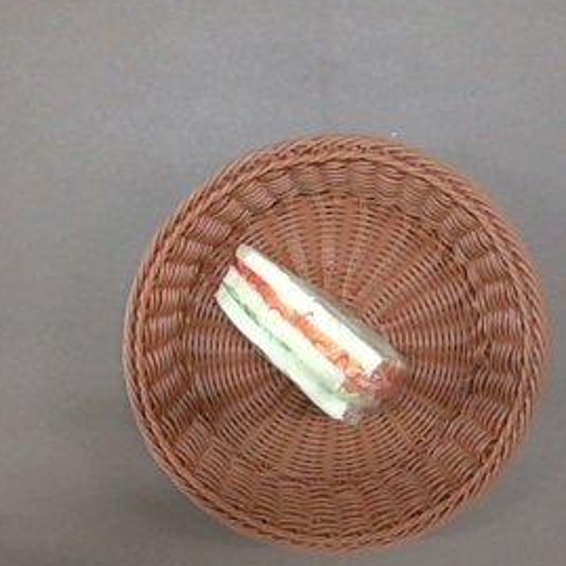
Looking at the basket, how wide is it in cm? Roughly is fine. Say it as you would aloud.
twenty-nine centimetres
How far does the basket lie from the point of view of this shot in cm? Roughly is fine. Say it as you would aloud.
fifty-nine centimetres
